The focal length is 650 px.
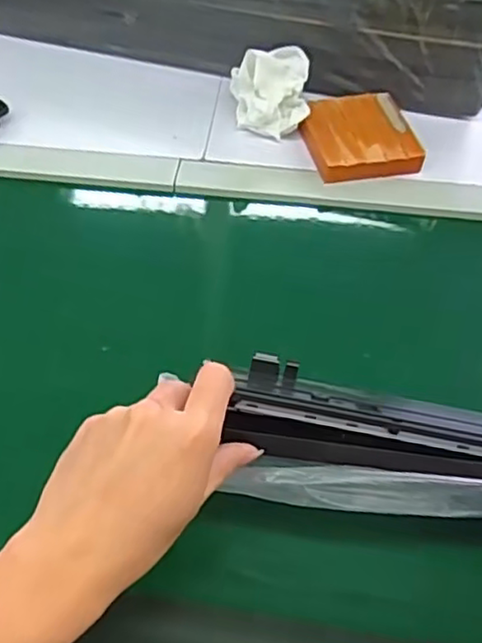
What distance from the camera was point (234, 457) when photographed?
37.8 centimetres

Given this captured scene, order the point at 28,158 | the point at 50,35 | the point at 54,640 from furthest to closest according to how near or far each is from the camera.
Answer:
the point at 50,35, the point at 28,158, the point at 54,640

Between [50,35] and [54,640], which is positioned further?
[50,35]

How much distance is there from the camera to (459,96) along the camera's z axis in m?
0.742

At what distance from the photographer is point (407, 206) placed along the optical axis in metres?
0.692

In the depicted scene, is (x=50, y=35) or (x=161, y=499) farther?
(x=50, y=35)

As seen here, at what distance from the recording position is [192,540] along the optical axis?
394 mm

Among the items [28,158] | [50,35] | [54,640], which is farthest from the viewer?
[50,35]

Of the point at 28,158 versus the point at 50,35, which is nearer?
the point at 28,158

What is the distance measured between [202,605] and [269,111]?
488mm

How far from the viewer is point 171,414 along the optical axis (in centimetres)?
31.7

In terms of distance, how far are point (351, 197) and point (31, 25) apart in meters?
0.451

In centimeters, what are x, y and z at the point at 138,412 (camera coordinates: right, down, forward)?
(-5.1, 4.5, 31.4)

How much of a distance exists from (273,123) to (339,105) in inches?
2.88

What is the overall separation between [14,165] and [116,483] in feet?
1.527

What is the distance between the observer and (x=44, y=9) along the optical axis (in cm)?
79.6

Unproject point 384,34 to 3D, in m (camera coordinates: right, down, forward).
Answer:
(0.136, -0.279, 0.722)

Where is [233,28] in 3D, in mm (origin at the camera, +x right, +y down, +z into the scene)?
(-14, -309, 762)

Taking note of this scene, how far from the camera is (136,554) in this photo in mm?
307

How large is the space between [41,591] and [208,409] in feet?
0.392

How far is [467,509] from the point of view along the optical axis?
0.388 m

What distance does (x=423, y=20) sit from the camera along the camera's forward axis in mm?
699

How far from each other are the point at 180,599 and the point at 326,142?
470 mm
